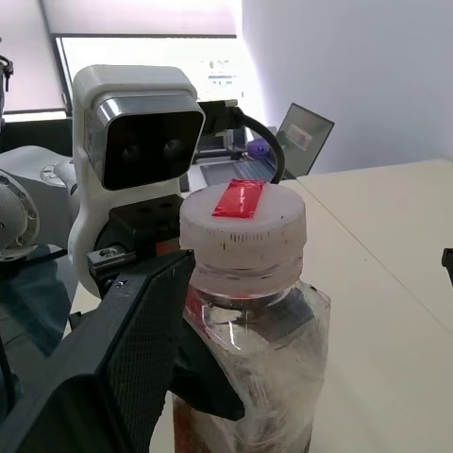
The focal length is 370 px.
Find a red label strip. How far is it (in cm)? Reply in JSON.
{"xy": [240, 200], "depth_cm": 12.2}
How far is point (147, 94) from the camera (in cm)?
13.6
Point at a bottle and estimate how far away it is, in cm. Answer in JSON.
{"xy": [260, 320], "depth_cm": 11.5}
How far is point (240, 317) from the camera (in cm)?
11.4
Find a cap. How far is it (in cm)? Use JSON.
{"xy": [252, 255], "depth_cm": 10.4}
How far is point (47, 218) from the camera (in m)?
0.22
